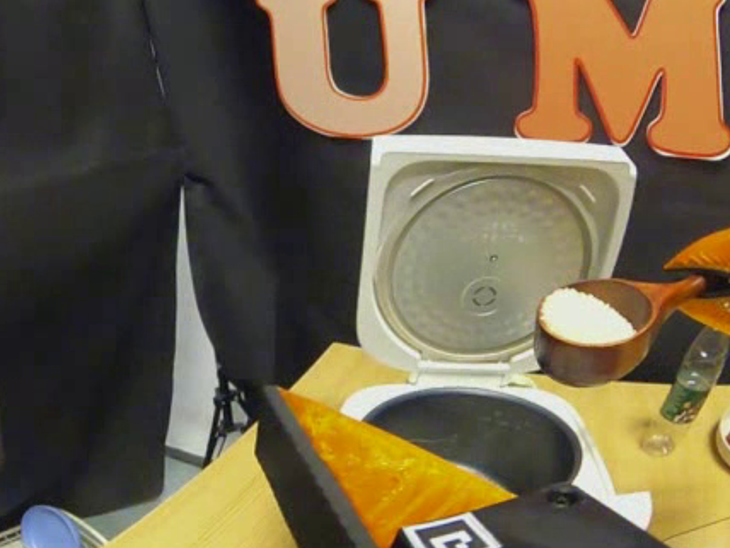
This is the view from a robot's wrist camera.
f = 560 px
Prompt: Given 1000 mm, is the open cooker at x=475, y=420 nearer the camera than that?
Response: Yep

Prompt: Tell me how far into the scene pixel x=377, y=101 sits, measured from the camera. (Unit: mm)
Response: Roughly 847 mm

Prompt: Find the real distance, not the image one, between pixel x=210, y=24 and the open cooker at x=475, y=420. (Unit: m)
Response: Roughly 0.876 m

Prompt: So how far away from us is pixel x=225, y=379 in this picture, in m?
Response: Roughly 1.191 m

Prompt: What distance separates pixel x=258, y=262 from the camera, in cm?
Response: Roughly 107.9 cm

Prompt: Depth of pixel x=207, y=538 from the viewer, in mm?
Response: Roughly 485 mm

